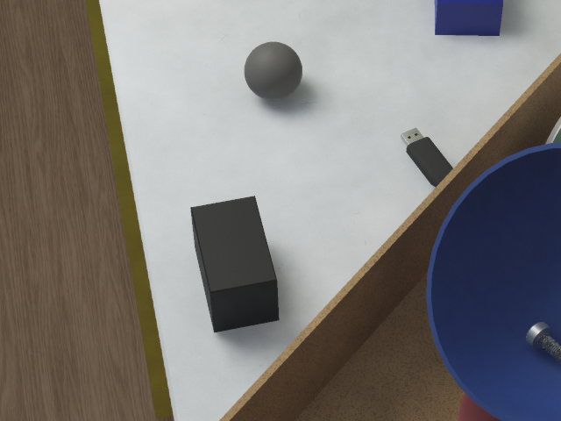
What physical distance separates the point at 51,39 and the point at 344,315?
1.443 metres

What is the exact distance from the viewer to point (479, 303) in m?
0.891

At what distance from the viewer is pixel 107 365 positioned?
1.898 m

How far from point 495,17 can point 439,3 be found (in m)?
0.042

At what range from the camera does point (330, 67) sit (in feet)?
3.561

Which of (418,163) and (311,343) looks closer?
(311,343)

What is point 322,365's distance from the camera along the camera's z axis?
2.945 feet

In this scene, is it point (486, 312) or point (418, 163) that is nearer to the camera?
point (486, 312)

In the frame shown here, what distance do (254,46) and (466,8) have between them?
0.151 meters

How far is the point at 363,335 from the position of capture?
3.053 feet

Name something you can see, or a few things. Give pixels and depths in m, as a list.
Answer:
- plug (426,156): 1.020 m

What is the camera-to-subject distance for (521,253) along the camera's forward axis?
89.8cm

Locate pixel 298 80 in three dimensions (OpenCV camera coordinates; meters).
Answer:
(0.012, -0.088, 1.049)

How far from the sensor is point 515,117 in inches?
37.84

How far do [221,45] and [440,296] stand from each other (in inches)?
12.25

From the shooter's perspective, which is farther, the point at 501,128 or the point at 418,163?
the point at 418,163

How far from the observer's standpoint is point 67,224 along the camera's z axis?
2.036m

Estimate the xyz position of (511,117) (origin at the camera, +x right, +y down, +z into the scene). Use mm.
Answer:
(142, -57, 954)
